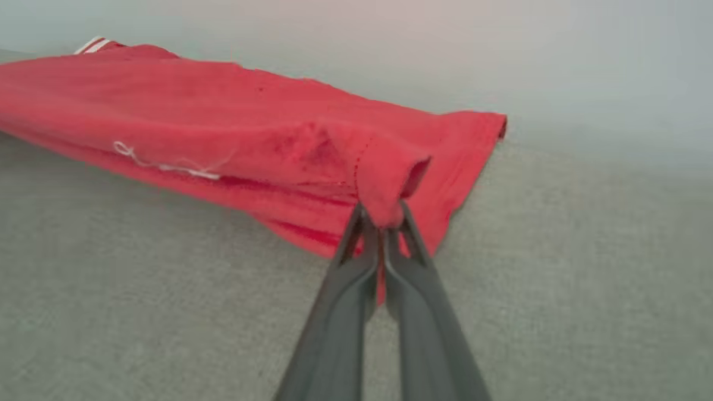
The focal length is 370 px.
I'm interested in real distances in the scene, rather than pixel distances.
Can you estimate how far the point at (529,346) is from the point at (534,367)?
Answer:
approximately 1.0 centimeters
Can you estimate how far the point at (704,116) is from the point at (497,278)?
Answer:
approximately 30.7 centimeters
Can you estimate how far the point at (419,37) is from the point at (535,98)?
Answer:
approximately 13.7 centimeters
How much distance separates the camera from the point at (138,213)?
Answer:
approximately 24.8 centimeters
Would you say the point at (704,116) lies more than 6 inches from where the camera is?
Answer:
yes
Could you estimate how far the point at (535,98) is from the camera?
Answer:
approximately 37.5 centimeters
